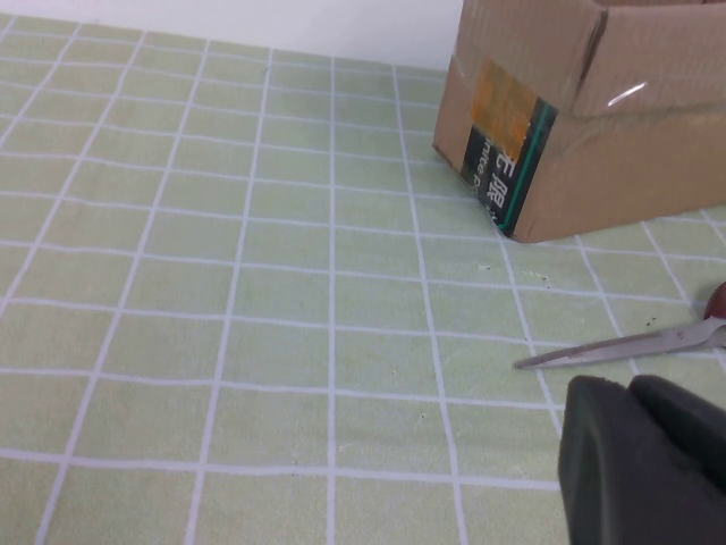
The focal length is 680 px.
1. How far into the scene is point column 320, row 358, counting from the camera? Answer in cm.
30.4
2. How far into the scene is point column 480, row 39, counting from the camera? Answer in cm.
37.8
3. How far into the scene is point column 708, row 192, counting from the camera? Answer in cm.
43.2
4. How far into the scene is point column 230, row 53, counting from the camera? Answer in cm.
52.8
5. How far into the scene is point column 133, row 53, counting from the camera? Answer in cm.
50.7
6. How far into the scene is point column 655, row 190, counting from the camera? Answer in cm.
40.5
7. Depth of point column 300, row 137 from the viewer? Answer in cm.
44.8
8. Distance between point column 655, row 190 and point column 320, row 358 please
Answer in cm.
23.3
